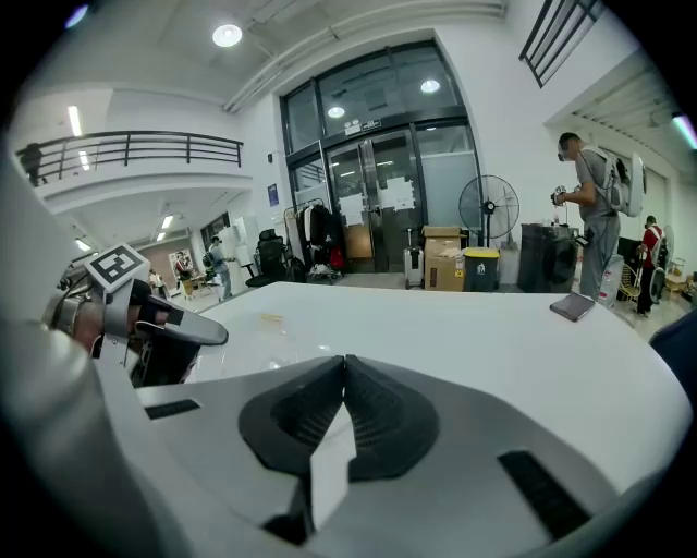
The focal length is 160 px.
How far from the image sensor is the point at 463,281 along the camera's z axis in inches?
69.22

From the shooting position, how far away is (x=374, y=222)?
111.82 inches

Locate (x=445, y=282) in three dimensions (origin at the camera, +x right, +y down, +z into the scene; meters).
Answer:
(1.222, 0.085, 1.864)

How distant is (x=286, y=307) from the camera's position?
48.5cm

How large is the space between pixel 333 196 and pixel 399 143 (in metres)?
1.51

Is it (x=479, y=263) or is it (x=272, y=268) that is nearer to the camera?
(x=479, y=263)

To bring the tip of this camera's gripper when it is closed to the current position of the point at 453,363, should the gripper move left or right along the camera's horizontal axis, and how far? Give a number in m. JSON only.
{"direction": "right", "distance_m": 0.173}

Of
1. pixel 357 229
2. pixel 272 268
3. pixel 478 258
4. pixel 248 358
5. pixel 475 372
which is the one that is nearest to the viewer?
pixel 475 372

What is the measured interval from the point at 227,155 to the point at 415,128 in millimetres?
4104

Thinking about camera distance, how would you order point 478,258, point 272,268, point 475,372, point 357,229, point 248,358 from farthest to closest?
point 357,229, point 272,268, point 478,258, point 248,358, point 475,372

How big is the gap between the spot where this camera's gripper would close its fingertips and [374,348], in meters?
0.20

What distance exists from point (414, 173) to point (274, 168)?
9.058 ft

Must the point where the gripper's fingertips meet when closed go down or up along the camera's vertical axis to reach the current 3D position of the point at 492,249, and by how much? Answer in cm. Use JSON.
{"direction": "up", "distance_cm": 39.3}

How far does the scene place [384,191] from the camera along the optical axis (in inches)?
101.73

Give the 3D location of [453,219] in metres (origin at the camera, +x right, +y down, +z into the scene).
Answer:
(1.699, -0.904, 2.294)

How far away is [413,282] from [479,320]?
1963 millimetres

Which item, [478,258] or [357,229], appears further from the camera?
[357,229]

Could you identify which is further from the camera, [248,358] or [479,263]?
[479,263]

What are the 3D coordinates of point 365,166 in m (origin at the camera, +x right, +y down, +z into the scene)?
(0.313, -1.925, 2.563)

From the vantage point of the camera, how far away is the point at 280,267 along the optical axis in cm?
244.3

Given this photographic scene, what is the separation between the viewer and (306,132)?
9.237 feet

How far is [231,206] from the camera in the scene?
388.4 centimetres

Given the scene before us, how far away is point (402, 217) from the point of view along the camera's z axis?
2608 millimetres

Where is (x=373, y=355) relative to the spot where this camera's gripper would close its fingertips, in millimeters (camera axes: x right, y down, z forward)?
(51, 85, 160)

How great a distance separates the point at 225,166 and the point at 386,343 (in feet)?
15.73

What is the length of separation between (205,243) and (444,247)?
7.17 m

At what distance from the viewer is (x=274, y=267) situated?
240.0 centimetres
